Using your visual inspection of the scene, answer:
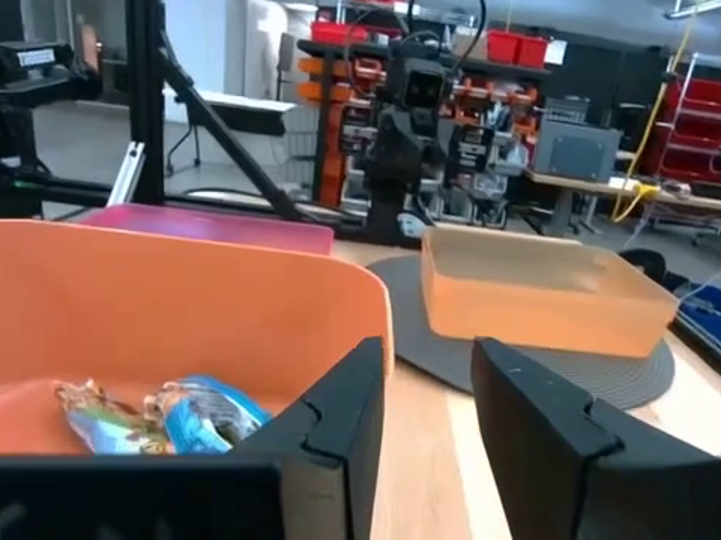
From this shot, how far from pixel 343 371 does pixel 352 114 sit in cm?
52.2

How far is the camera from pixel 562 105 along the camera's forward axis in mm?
4197

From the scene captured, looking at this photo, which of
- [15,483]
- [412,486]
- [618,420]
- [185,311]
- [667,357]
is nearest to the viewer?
[15,483]

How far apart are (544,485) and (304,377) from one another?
0.955 feet

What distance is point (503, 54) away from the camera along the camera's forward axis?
7.044ft

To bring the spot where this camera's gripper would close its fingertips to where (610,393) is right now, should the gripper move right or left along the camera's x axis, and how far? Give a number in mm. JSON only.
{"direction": "right", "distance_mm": 210}

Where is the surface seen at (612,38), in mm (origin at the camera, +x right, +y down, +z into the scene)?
(2391, -2204, 4456)

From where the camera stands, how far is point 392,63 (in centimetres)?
58.6

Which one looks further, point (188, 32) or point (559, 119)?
point (188, 32)

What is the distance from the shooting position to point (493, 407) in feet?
0.293

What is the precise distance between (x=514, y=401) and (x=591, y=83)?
4.936 meters

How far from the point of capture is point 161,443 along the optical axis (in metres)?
0.285

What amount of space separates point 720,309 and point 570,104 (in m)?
2.341

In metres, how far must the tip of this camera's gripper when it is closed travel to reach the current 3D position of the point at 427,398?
0.301

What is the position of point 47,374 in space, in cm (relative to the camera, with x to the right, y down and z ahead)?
(-22.2, 7.4, 34.9)

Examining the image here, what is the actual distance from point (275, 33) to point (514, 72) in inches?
138.37

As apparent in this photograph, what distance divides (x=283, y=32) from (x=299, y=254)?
5.221 m

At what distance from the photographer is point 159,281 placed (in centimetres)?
33.5

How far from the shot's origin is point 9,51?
2.337 ft

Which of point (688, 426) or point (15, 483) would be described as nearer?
point (15, 483)

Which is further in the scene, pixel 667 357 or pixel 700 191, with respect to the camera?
pixel 700 191

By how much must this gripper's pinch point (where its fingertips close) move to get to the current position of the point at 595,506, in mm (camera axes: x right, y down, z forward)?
(13, 9, -53)

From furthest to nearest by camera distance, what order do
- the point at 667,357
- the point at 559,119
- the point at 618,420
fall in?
the point at 559,119 → the point at 667,357 → the point at 618,420

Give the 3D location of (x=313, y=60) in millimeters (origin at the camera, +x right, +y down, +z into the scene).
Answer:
(-243, -1086, 2515)

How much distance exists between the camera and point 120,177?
27.15 inches

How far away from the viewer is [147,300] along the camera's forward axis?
1.114 ft

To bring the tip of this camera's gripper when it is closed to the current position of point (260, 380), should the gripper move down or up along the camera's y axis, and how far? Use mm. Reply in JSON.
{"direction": "down", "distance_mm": 61}
